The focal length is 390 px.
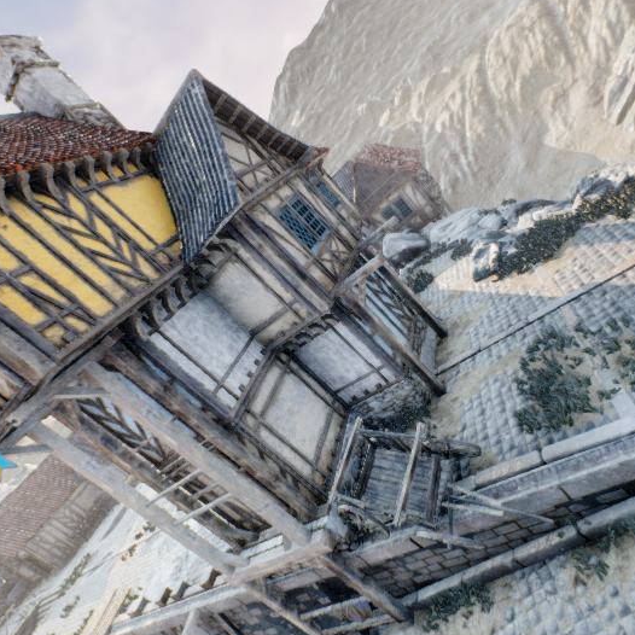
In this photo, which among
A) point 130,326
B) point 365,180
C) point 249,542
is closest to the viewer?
point 130,326

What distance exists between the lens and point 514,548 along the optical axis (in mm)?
7718

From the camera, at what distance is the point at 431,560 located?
859cm

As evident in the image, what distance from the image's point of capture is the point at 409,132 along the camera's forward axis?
58.3m

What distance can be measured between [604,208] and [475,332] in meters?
5.24

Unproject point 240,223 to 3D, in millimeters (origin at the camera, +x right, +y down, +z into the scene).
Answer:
(-1661, -2093, 8570)

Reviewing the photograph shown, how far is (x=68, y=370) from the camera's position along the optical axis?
6993mm

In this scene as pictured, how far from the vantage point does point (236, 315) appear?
1012 cm

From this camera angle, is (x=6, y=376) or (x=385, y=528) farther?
(x=385, y=528)

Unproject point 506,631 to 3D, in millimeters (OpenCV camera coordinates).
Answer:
(3547, 5829, 7293)

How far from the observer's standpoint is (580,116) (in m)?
34.8

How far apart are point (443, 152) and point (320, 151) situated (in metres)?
40.1

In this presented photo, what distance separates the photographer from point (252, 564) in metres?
9.55

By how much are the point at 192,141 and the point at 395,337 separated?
6.84 m

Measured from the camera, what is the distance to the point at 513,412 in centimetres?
808

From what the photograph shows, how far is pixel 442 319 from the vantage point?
13.3m

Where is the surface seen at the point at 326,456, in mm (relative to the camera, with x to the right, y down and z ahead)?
(269, 3455, 9888)

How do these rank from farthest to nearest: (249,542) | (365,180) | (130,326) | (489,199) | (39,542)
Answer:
(489,199) > (39,542) > (365,180) > (249,542) > (130,326)

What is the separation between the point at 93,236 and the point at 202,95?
3.99 metres

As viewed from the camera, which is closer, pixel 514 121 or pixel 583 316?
pixel 583 316

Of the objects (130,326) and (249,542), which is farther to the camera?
(249,542)

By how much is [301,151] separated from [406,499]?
31.7 feet

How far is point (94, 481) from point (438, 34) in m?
89.3
